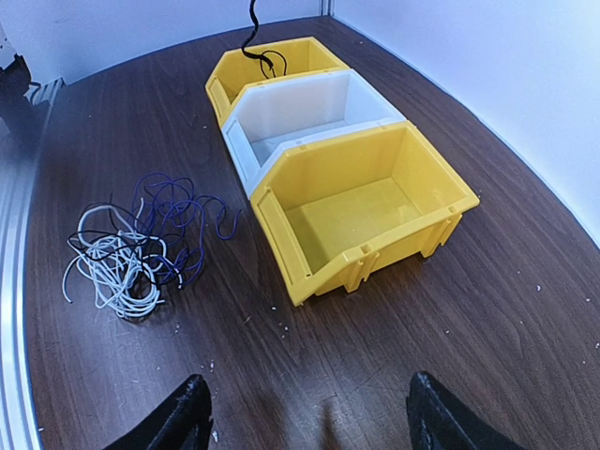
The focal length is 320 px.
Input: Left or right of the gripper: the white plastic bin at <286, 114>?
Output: left
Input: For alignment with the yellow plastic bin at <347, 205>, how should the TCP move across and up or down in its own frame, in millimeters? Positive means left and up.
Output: (-43, -33)
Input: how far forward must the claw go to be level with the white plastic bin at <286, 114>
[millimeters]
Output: 345
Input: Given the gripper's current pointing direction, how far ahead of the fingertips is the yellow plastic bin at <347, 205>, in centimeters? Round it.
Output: 26
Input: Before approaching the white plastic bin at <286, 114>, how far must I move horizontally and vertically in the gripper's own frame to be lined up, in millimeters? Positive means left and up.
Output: (26, 57)
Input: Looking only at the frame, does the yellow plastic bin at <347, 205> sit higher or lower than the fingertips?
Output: higher
